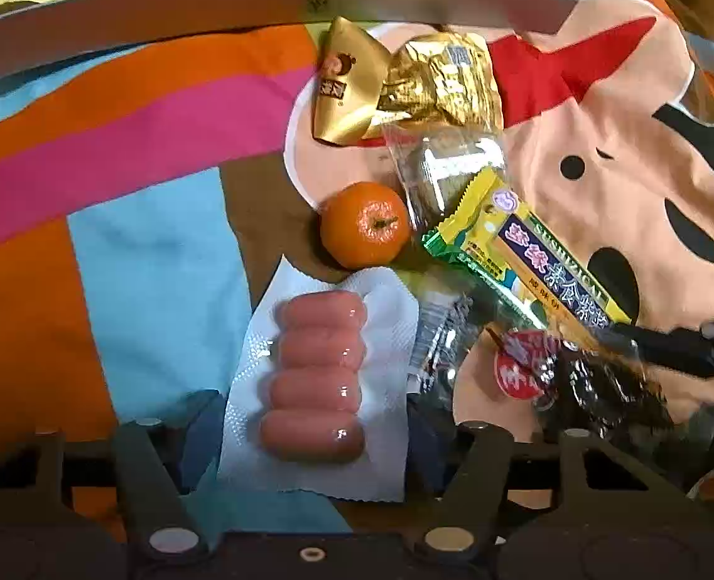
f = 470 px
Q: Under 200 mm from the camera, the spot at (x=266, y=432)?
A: yes
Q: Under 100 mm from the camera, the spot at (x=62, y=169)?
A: no
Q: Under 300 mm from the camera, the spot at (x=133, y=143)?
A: yes
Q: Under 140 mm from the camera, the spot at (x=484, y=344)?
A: no
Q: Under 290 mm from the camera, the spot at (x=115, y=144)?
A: yes
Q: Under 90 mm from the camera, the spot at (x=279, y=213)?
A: no
